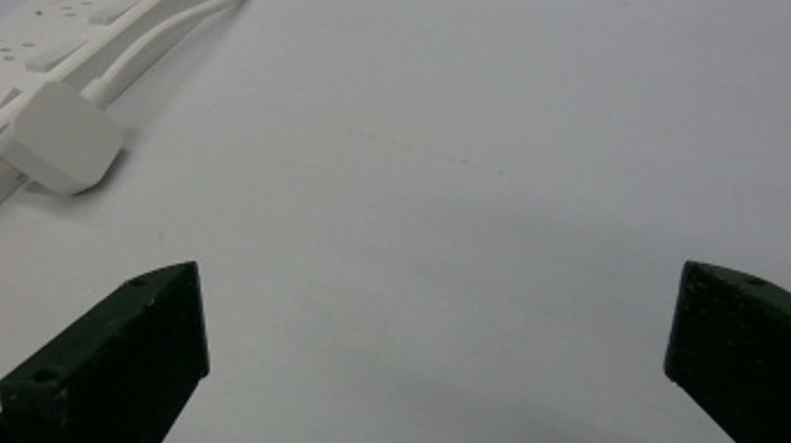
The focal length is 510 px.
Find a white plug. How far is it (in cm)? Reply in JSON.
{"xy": [57, 141], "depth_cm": 19.4}
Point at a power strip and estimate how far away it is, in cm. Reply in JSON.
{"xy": [64, 36], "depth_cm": 25.3}
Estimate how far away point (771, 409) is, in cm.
7.3
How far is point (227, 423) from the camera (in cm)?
13.9
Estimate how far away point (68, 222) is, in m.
0.199
